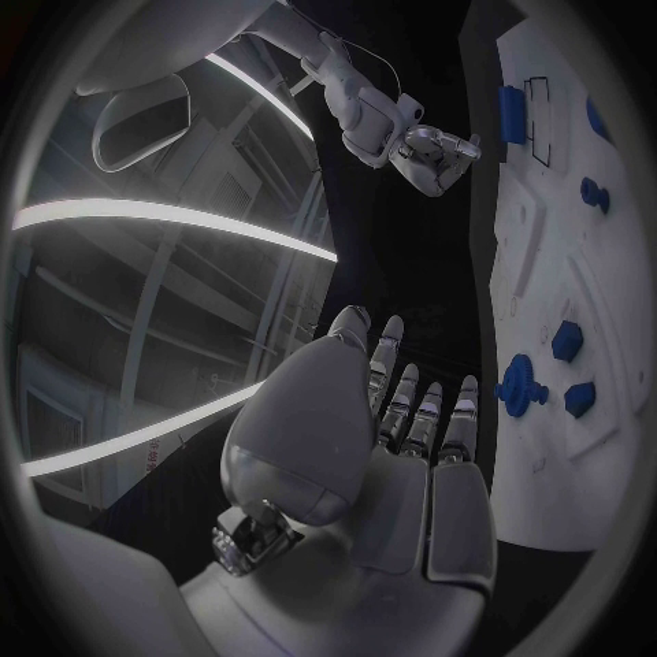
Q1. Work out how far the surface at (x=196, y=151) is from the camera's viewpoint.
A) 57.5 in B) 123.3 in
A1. A

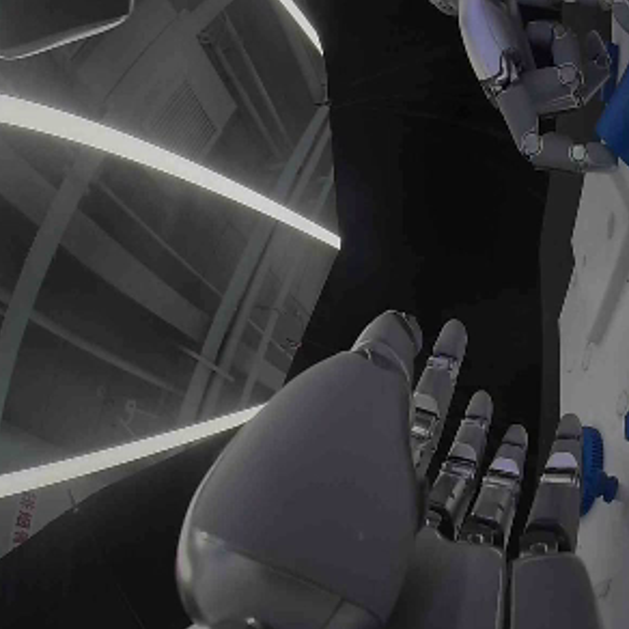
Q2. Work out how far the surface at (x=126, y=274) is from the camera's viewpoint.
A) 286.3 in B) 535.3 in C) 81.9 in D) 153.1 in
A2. C

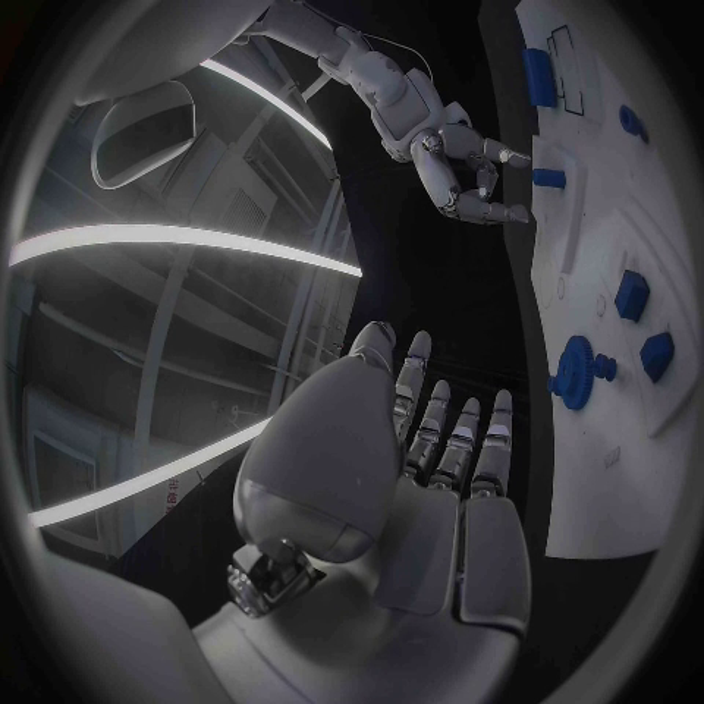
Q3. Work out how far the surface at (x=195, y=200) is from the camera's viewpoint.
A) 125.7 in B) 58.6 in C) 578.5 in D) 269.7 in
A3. B

